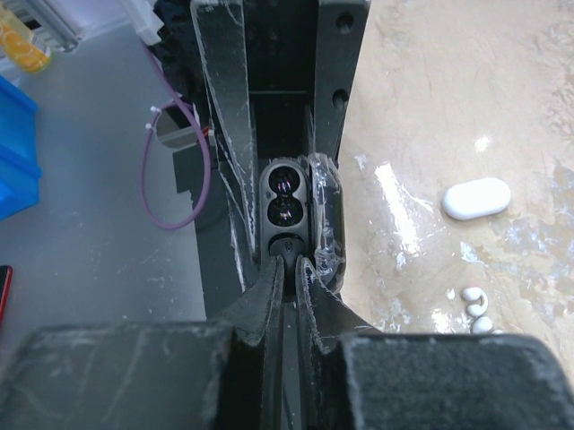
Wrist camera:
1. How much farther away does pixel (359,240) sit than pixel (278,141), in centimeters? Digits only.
19
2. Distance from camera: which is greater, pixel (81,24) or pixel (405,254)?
pixel (81,24)
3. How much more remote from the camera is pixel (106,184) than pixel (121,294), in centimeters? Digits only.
7
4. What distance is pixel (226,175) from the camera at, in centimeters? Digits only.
21
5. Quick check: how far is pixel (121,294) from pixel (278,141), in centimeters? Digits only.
33
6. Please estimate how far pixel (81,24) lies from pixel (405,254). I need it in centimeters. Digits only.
69
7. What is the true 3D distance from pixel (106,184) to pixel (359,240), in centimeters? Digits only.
36
